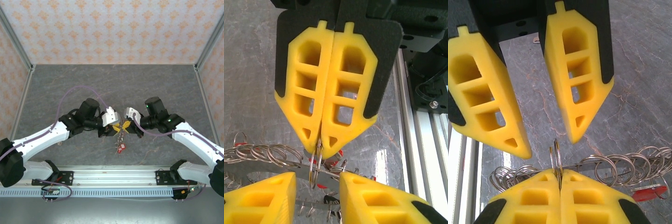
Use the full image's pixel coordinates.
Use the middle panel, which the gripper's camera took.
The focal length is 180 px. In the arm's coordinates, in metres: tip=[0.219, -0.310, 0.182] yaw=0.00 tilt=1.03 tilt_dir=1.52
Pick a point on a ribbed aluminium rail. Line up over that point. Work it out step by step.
Ribbed aluminium rail: at (428, 140)
Spot straight below the gripper: (308, 210)
Offset right in the image ≈ 0.196 m
Offset up in the image ≈ 0.103 m
Image right, in the arm's axes = (cos(yaw), sin(yaw)) = (cos(0.00), sin(0.00)) = (1.000, 0.000)
Image up, in the arm's axes = (-sin(yaw), cos(yaw)) = (0.000, 1.000)
Move = offset right × image right + offset up × image up = 0.196 × (1.000, 0.000) + 0.103 × (0.000, 1.000) = (0.196, 0.103) m
Target = tip + move = (0.219, -0.310) + (0.196, 0.103) = (0.415, -0.207) m
Length of the move = √(0.196² + 0.103²) = 0.221 m
Lined up before moving (within 0.02 m)? 0.221 ≥ 0.02, so no
